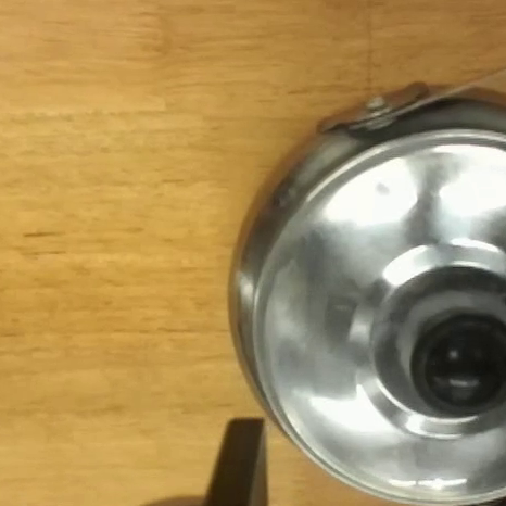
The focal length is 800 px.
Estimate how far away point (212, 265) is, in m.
0.270
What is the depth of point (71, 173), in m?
0.259
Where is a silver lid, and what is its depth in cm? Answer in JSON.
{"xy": [443, 292], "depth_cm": 17.4}
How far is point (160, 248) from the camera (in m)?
0.268
